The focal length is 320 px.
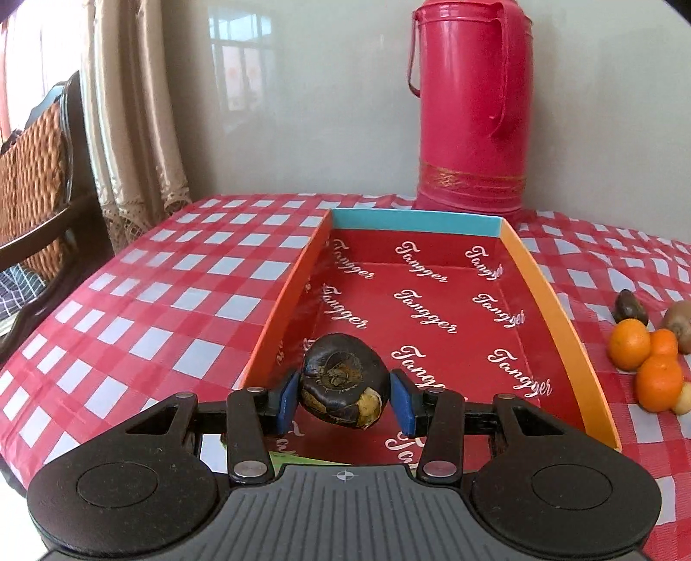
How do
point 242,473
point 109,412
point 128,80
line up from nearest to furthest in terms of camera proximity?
point 242,473 < point 109,412 < point 128,80

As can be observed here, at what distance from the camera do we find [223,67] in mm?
446

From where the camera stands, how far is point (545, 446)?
0.06m

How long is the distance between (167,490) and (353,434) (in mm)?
133

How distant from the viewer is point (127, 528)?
0.04m

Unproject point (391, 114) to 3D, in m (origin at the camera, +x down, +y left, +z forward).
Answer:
(-0.285, -0.071, 0.438)

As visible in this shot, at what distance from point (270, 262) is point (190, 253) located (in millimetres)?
117

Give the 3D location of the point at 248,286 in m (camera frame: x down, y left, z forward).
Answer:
(-0.011, 0.090, 0.294)

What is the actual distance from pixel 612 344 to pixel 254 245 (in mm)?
375

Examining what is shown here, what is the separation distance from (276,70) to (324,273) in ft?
1.34

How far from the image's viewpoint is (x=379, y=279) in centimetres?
29.0

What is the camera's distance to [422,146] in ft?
1.19

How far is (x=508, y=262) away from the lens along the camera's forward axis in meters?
0.25

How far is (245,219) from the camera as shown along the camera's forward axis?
17.16 inches

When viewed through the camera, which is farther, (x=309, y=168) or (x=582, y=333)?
(x=309, y=168)

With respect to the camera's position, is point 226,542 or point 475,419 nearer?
point 226,542

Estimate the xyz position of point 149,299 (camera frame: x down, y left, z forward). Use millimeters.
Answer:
(1, 199, 286)

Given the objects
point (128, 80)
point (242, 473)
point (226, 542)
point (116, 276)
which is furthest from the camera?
point (128, 80)

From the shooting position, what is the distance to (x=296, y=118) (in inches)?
18.88

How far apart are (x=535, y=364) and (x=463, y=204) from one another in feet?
0.74

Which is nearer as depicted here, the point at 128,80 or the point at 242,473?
the point at 242,473

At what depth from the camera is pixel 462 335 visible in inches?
8.99

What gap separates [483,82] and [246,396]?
34.9 cm
